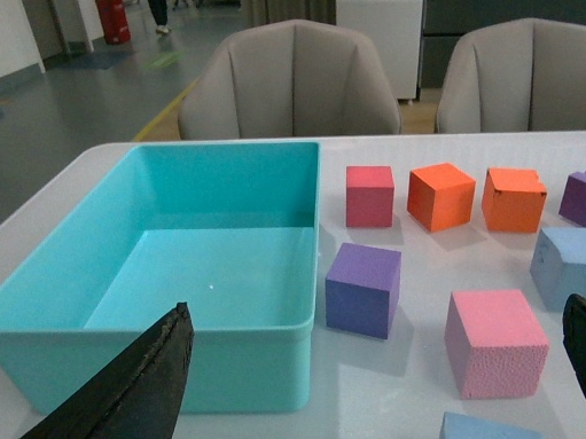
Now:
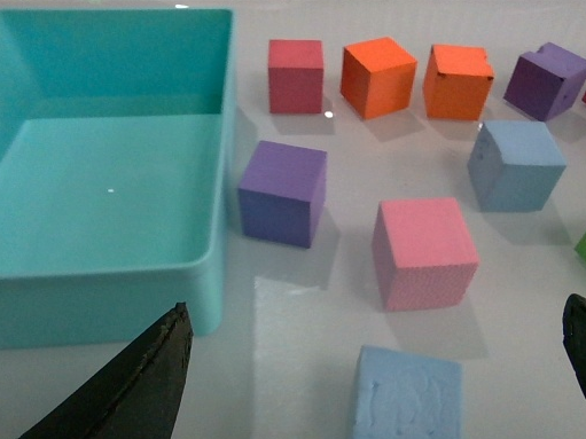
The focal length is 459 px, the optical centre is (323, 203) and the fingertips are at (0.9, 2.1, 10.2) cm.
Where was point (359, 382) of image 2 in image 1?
out of view
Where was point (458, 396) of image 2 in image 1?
out of view
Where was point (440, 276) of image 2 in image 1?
[513, 359]
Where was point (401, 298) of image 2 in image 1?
[477, 383]
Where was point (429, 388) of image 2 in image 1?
out of view
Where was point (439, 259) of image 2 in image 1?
[511, 341]
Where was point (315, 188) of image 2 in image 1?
[393, 281]
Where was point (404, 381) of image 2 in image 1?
out of view
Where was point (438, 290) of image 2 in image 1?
[512, 375]
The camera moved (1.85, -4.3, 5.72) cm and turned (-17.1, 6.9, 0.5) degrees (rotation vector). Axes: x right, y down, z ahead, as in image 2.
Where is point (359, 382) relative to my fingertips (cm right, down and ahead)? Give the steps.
In image 1: out of view, so can't triangulate
Depth: about 25.3 cm
Right of the camera = (x - centre x) * depth / focal length = (359 - 323) * 25.3 / 459 = 2.0 cm
Down from the camera = (y - centre y) * depth / focal length = (382 - 203) * 25.3 / 459 = 9.9 cm
Offset = (right, down, depth) - fingertips = (2.0, 9.9, 25.3) - (0.9, 2.1, 10.2) = (1.1, 7.8, 15.1) cm
Is that point where the fingertips would close? no
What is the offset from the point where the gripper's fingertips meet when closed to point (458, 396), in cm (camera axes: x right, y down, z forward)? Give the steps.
In image 1: out of view, so can't triangulate
Depth: about 24.9 cm
Right of the camera = (x - centre x) * depth / focal length = (458 - 323) * 24.9 / 459 = 7.3 cm
Down from the camera = (y - centre y) * depth / focal length = (396 - 203) * 24.9 / 459 = 10.5 cm
Offset = (right, down, depth) - fingertips = (7.3, 10.5, 24.9) - (0.9, 2.1, 10.2) = (6.4, 8.4, 14.7) cm
Is that point where the fingertips would close? no
